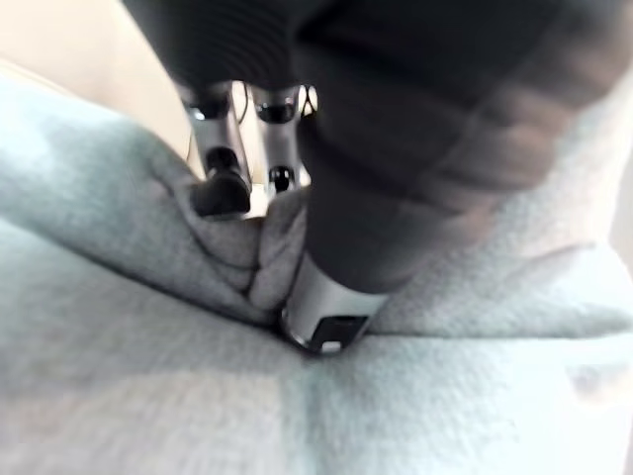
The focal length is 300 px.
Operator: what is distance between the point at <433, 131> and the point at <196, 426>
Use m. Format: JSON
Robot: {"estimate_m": 0.084}
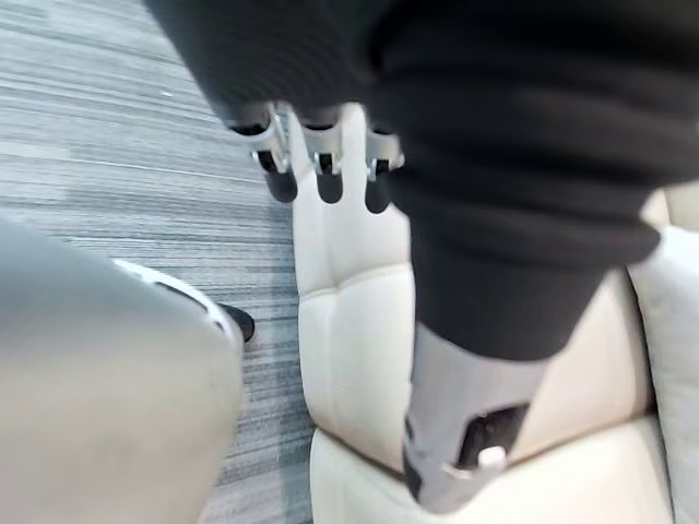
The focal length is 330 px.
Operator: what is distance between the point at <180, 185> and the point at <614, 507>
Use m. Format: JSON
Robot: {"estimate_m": 0.724}
